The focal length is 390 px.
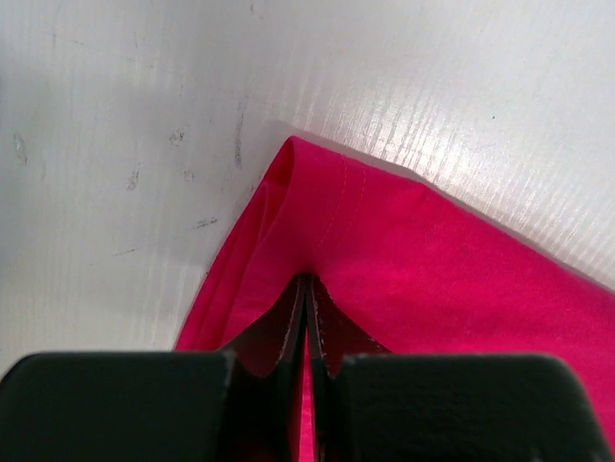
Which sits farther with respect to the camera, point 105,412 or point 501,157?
point 501,157

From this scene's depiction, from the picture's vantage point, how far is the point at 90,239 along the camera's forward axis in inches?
5.65

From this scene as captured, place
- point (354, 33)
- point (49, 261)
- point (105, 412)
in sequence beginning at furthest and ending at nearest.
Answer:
point (49, 261)
point (354, 33)
point (105, 412)

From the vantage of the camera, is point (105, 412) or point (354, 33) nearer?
point (105, 412)

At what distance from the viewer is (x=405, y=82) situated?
12.6 centimetres

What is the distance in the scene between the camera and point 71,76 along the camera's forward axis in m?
0.120

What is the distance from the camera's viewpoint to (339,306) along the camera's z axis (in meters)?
0.153

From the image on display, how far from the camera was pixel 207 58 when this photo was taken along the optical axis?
12.0cm

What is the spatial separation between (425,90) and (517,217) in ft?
0.203

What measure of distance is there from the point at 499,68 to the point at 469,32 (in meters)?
0.015

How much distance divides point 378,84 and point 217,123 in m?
0.054

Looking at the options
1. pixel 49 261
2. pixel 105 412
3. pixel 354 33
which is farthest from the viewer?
pixel 49 261

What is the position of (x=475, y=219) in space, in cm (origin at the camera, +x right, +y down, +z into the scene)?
(6.1, -0.4, 14.2)

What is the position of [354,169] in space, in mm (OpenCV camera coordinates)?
(15, -20, 131)

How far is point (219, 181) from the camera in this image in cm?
13.7

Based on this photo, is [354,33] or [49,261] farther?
[49,261]

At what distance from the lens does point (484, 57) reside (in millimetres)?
124

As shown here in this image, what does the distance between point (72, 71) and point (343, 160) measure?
0.089 meters

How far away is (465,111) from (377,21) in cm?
4.1

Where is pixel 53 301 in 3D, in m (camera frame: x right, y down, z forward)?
(-0.102, 0.028, 0.154)

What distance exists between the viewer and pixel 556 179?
0.466 feet

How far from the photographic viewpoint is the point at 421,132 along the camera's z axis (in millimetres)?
133
